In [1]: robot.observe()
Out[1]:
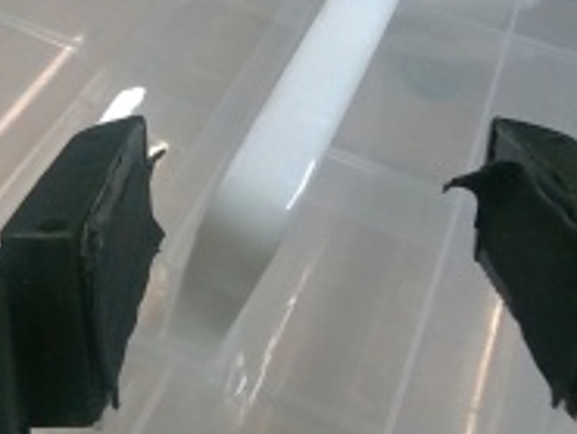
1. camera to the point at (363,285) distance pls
Maybe 31.8 centimetres.
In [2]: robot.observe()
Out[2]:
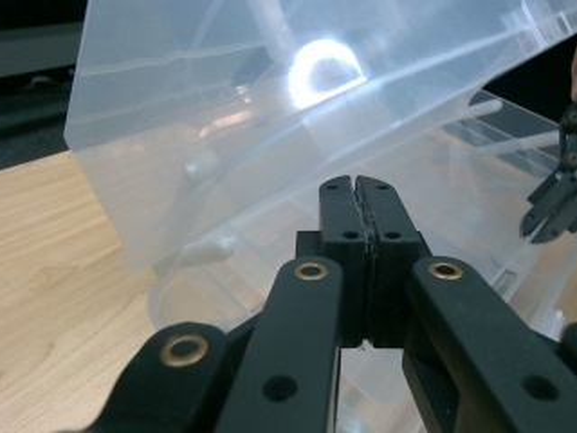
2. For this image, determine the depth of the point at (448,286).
Its depth is about 7.1 centimetres.
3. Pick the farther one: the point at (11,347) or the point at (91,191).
The point at (91,191), by depth.
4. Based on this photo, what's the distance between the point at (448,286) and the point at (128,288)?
Approximately 33.1 centimetres.
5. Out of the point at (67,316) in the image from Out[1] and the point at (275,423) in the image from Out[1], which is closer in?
Pretty sure it's the point at (67,316) in the image from Out[1].
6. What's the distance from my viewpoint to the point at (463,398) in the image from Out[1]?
Estimated at 29.8 centimetres.
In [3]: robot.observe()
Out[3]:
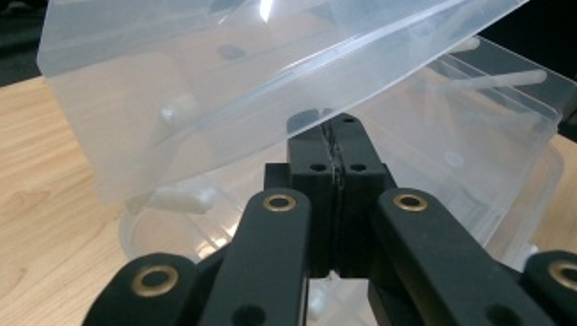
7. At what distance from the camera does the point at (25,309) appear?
It's about 27.3 centimetres away.
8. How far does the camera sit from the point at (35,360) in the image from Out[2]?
Approximately 30.0 centimetres.
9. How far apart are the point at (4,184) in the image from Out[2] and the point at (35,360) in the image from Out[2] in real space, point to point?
Around 22.6 centimetres, point to point.
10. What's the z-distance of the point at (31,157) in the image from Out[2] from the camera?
153.9 centimetres, roughly.
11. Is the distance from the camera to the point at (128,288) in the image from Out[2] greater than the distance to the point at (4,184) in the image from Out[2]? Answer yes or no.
No.
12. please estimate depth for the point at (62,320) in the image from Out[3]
Maybe 27.2 centimetres.
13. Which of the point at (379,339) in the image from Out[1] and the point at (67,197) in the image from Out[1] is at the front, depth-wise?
The point at (67,197) in the image from Out[1] is closest.
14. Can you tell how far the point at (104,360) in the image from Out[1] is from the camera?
It's roughly 8.4 centimetres from the lens.
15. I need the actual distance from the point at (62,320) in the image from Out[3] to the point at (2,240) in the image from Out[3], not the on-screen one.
approx 9.2 centimetres
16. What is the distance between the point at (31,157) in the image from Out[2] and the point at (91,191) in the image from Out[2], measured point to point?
Roughly 133.9 centimetres.
